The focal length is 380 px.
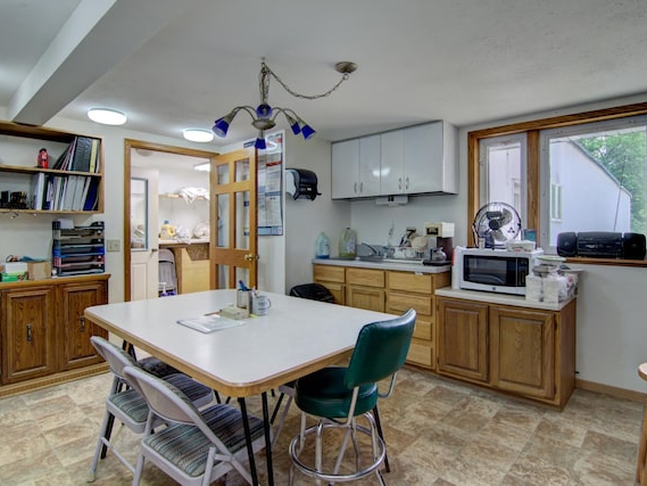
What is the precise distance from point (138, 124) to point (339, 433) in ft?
10.3

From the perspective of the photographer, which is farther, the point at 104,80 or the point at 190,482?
the point at 104,80

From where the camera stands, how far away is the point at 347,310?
7.35 ft

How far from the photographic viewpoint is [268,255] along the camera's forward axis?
401 cm

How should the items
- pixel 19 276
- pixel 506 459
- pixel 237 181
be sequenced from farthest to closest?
pixel 237 181
pixel 19 276
pixel 506 459

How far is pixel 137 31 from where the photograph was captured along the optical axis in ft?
5.32

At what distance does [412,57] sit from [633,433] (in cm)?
262

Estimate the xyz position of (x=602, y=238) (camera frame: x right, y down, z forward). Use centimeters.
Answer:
(212, -3, 285)

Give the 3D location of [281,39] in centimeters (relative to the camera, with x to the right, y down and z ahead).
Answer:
(-21, -104, 196)

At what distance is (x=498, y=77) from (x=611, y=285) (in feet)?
5.79

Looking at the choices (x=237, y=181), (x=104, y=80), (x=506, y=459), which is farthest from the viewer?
(x=237, y=181)

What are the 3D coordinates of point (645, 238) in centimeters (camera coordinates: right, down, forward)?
(235, -3, 273)

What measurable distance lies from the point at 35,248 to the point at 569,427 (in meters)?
4.25

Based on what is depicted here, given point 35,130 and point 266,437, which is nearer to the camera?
point 266,437

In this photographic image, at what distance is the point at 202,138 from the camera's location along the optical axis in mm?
3703

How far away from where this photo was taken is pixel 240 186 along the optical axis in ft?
12.5

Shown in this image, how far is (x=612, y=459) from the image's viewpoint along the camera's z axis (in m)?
2.04

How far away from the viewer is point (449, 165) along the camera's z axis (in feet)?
11.3

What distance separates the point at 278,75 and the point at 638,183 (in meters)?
2.74

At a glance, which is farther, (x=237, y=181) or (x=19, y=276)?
(x=237, y=181)

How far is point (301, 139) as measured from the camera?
3.92 metres

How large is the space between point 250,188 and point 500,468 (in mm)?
2878

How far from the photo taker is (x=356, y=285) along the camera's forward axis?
3.70 meters
